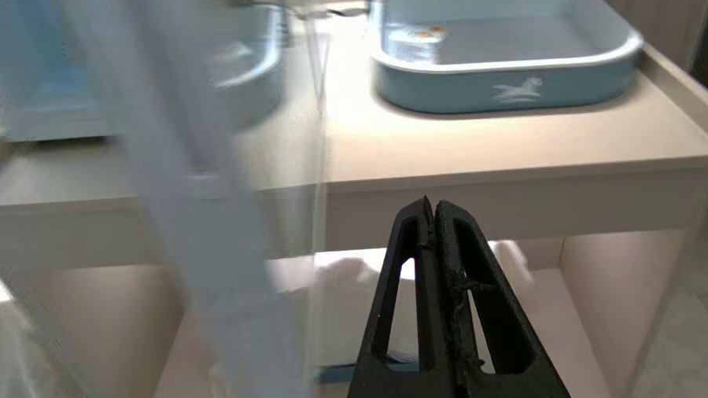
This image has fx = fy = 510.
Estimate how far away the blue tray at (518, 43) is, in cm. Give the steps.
True span ~ 34.2 cm
Edges: (370, 56), (639, 33)
Apparent span = sqrt((639 - 370)**2 + (56 - 33)**2) = 270 px
Distance from the camera = focal length * true span / apparent span = 510 * 34.2 / 270 = 64.6 cm
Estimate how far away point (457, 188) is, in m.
0.54
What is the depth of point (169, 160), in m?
0.19
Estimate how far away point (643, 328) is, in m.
0.73
